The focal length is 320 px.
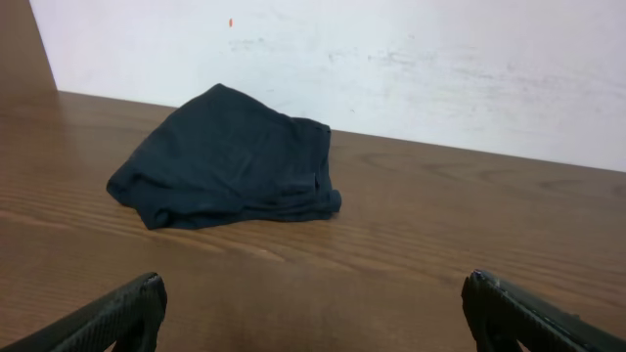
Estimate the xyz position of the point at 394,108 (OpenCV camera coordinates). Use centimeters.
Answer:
(14.5, -12.7, 58.4)

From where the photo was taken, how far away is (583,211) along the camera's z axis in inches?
18.63

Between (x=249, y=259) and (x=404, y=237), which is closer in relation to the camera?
(x=249, y=259)

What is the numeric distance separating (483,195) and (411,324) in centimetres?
28.5

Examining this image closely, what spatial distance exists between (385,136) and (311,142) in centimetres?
20.6

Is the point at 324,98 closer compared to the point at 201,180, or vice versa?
the point at 201,180

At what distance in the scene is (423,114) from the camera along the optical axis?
58.6 cm

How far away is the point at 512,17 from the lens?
49.4cm

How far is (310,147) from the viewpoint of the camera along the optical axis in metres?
0.46

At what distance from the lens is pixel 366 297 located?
0.29 meters

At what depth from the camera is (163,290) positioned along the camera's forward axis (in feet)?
0.32

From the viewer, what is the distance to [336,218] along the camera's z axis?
0.39 meters

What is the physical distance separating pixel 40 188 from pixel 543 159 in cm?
80.7

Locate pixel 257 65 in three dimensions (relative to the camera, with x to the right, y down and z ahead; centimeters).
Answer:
(-10.3, -19.9, 56.3)

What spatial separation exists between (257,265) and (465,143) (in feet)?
1.57

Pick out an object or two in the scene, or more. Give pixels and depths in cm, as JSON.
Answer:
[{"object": "white wall", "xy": [392, 59], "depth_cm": 54.0}]

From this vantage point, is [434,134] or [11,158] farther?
[434,134]

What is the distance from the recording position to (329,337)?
256mm
